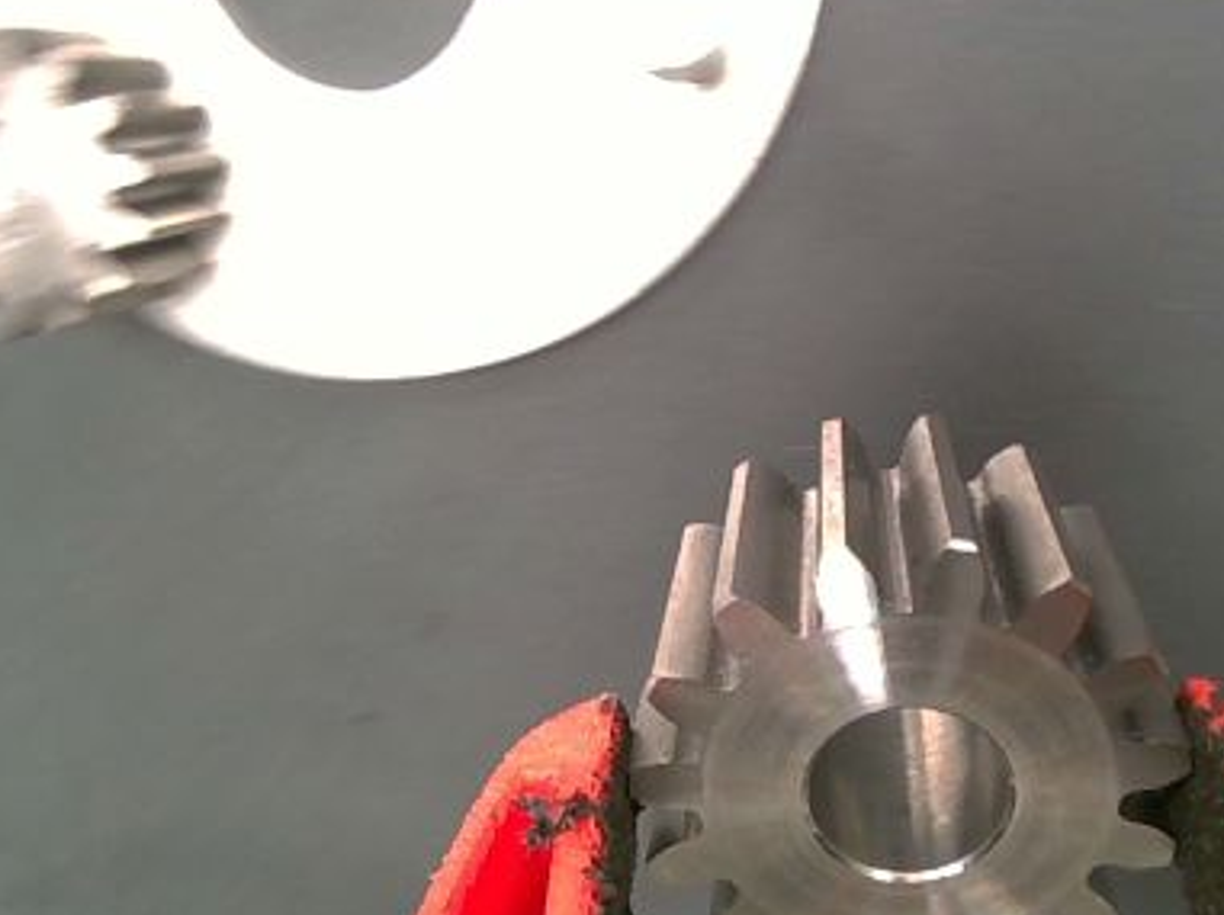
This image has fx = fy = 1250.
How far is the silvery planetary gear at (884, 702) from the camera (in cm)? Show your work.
Actual size ≈ 3.9 cm
Edges: (658, 654), (1186, 767)
Size in the image = √((1186 - 658)² + (767 - 654)²) = 540 px
Distance from the camera = focal length · actual size / size in the image = 1250 · 3.9 / 540 = 9.0 cm
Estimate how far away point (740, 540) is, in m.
0.09
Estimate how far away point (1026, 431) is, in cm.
19.3
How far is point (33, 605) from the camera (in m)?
0.21
